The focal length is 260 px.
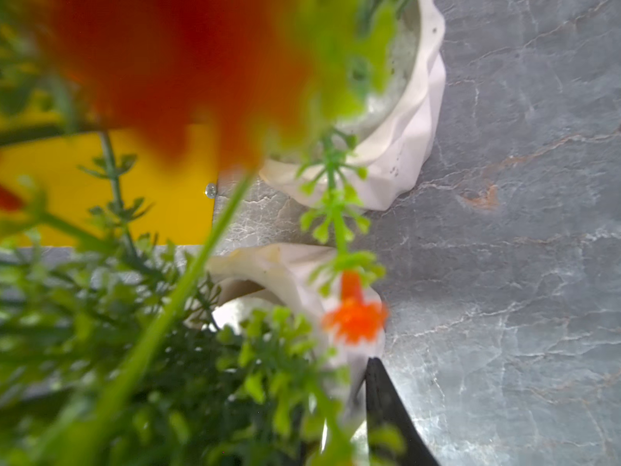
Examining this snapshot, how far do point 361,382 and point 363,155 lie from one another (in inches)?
2.87

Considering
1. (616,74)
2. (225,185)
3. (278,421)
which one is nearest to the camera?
(278,421)

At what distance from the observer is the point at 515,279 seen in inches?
4.98

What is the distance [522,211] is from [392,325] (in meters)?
0.090

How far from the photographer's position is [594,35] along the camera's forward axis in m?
0.116

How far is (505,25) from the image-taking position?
131 mm

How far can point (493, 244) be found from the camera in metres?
0.131

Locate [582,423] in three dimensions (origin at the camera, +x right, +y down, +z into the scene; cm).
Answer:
(13.1, 8.5, 11.5)

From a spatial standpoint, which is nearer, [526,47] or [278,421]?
[278,421]

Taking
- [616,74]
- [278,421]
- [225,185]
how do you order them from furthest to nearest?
[225,185] → [616,74] → [278,421]

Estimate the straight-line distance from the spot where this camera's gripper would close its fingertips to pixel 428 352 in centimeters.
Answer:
7.3

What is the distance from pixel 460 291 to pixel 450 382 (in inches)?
1.82

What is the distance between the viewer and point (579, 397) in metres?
0.115

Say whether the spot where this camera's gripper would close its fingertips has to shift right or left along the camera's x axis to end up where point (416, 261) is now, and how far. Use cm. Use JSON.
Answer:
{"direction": "right", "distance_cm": 5.1}

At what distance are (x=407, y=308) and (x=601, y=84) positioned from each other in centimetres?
14.4

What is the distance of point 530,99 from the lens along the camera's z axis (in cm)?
12.6

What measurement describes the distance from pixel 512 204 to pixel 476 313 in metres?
0.057

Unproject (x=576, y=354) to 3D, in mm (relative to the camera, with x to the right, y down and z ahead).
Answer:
(130, 55, 116)

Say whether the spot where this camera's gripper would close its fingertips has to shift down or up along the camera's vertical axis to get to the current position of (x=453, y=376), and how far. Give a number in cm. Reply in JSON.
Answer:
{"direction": "down", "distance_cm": 2.4}

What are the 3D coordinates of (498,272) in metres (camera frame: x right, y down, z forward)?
(0.100, 0.019, 0.129)

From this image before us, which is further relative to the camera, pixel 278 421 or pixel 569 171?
pixel 569 171

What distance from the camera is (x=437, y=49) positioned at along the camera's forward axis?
0.074 m

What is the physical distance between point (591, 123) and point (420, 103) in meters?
0.116

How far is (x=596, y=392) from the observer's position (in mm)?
113

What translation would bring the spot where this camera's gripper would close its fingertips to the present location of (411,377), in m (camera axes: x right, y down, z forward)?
(0.047, 0.028, 0.048)

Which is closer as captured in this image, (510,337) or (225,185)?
(510,337)

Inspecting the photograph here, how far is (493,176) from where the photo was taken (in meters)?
0.131
